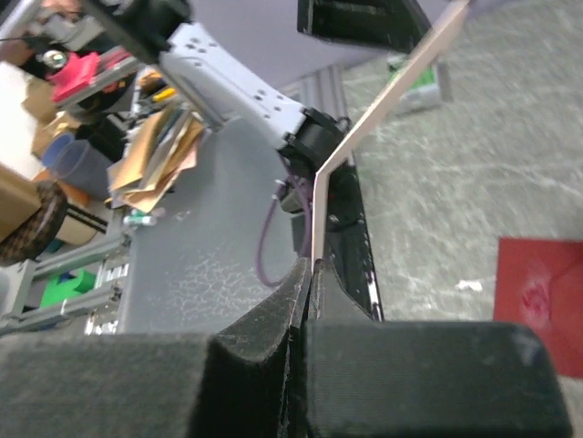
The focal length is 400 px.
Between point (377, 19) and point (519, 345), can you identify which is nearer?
point (519, 345)

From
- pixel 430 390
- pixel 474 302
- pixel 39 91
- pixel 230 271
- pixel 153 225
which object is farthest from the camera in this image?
pixel 39 91

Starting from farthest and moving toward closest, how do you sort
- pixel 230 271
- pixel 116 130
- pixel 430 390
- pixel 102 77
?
pixel 116 130
pixel 102 77
pixel 230 271
pixel 430 390

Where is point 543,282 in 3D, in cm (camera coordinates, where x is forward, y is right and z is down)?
(45.3, 30.8, 7.8)

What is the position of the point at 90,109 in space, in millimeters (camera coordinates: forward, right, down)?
(1503, -724, -395)

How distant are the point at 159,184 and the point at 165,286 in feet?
0.688

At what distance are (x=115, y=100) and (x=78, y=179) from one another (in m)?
1.101

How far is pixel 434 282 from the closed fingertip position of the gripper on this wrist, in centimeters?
42.2

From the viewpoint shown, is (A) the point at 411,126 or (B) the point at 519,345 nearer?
(B) the point at 519,345

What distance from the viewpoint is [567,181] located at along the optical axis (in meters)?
0.495

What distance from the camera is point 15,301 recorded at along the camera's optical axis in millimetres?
891

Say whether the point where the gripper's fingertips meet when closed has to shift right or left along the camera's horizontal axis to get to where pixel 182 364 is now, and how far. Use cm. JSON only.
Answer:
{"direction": "left", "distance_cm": 1.8}

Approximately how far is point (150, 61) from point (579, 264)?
23.48 inches

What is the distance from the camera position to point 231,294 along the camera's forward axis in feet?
2.213

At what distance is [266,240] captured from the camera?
692 mm

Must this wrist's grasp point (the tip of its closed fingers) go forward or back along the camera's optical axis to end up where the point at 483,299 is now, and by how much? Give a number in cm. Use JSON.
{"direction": "forward", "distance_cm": 33.1}

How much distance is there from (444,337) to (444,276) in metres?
0.529

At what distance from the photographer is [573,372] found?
39.9 cm

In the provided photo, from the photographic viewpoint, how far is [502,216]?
1.698 feet

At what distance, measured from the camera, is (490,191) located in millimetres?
542

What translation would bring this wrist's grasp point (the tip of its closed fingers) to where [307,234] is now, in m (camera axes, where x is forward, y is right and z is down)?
(0.488, 0.017, 0.006)

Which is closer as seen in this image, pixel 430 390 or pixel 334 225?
pixel 430 390

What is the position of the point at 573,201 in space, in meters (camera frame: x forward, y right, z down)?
(0.481, 0.370, -0.023)

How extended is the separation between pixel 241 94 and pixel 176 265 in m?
0.374

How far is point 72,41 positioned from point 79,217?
3.328 ft

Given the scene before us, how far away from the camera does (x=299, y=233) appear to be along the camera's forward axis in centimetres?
66.6

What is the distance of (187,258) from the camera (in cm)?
76.5
